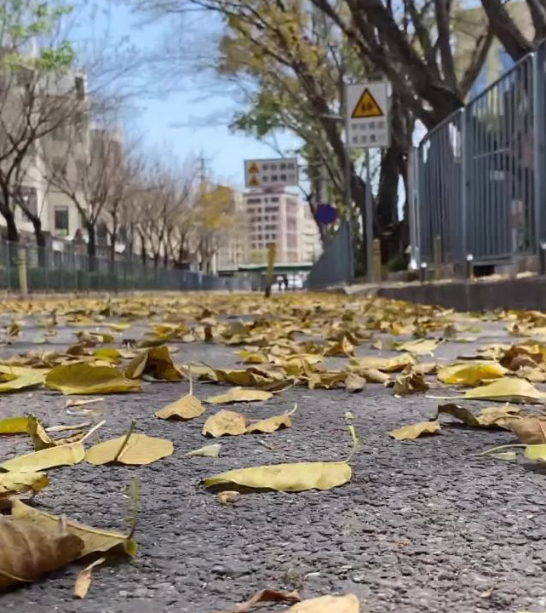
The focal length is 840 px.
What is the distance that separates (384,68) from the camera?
1172 centimetres

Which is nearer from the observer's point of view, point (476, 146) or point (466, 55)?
point (476, 146)

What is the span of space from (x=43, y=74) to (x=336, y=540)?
2682cm

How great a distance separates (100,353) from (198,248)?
72.4 m

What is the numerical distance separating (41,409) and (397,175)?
18.0m

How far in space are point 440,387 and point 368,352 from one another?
122 centimetres

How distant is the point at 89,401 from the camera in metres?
2.37

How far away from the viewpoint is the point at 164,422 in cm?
207

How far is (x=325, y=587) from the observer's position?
101 cm

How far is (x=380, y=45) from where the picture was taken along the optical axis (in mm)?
12081

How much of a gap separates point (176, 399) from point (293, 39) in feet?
48.7

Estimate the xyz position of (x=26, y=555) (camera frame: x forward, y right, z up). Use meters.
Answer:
(1.01, -0.29, -0.30)

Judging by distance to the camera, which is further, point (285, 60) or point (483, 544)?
point (285, 60)

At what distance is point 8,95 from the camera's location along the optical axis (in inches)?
1107

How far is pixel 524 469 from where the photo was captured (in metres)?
1.52

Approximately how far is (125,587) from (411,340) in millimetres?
3377

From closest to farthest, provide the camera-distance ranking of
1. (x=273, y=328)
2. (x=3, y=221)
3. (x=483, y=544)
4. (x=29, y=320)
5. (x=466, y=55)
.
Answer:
1. (x=483, y=544)
2. (x=273, y=328)
3. (x=29, y=320)
4. (x=466, y=55)
5. (x=3, y=221)

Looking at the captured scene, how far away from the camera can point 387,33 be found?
10.2 m

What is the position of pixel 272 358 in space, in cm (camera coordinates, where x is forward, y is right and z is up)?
(323, 0, -20)

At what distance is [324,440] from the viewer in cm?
182

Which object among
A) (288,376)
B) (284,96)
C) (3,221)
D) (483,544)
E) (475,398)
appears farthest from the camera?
(3,221)

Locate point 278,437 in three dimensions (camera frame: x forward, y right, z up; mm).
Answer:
(1862, 11, -288)

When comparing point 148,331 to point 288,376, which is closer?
point 288,376
